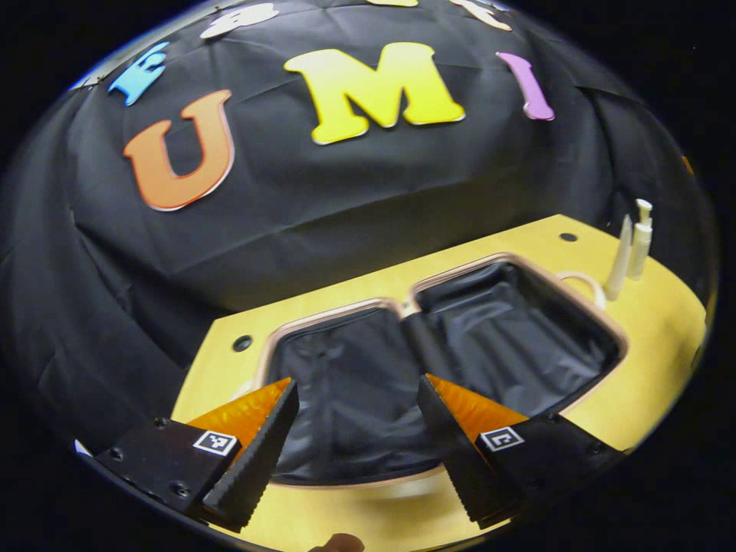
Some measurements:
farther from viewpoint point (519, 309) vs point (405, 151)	point (405, 151)
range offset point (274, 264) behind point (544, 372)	28.4 centimetres
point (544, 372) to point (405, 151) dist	48.5 centimetres
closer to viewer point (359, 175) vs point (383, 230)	point (359, 175)
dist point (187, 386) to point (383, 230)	53.9 centimetres
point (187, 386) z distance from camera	31.6 centimetres
